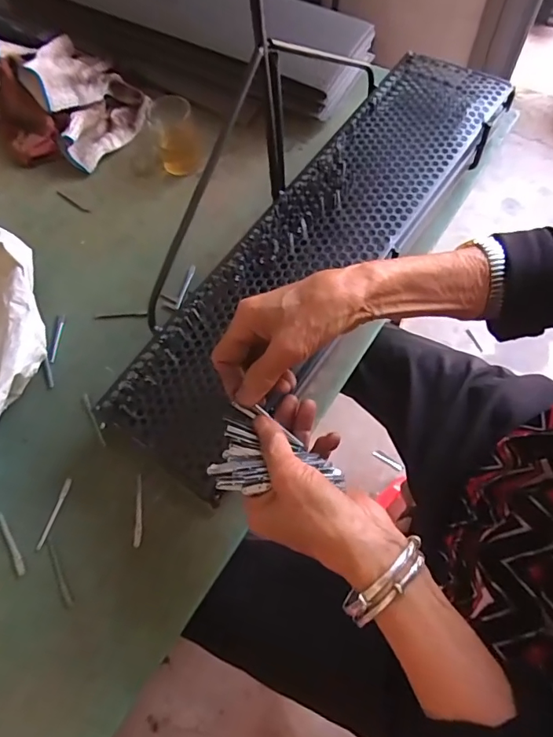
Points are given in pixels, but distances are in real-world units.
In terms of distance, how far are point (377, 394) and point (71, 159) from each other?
0.522 meters

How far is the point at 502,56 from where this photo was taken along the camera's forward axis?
1279 millimetres

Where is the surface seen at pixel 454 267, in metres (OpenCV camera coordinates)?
(0.134, -0.076, 0.358)

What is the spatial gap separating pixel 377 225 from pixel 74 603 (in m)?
0.466

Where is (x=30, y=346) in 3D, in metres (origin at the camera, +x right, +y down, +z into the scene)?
(-0.256, -0.023, 0.491)

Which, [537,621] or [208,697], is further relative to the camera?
[208,697]

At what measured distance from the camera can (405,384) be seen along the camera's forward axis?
56.4cm

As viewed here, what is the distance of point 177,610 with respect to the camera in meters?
0.420

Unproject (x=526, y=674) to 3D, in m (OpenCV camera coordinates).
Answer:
(0.168, 0.206, 0.326)

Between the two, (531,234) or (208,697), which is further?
(208,697)

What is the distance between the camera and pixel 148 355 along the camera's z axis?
45.0 centimetres

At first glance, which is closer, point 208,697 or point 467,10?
point 208,697

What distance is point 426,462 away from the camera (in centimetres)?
56.0

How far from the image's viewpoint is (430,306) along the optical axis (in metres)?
0.368

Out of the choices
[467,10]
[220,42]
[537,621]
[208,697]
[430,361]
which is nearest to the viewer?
[537,621]

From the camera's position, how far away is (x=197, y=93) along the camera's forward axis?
2.342ft

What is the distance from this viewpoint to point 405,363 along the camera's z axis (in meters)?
0.560

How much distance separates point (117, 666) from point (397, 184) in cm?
53.6

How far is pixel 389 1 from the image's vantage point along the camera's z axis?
1258 mm

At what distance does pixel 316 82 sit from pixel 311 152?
3.35 inches

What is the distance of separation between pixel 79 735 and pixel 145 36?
2.801 ft

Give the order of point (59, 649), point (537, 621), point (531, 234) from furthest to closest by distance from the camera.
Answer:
point (59, 649)
point (531, 234)
point (537, 621)

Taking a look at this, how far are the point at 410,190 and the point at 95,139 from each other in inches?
18.12
